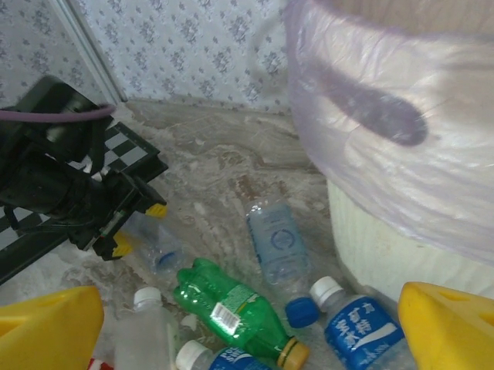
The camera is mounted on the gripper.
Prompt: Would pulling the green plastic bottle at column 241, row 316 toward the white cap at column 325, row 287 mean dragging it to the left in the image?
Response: no

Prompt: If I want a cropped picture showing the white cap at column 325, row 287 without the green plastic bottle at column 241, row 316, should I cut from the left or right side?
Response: left

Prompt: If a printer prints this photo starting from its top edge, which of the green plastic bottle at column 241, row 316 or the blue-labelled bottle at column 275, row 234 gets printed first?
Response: the blue-labelled bottle

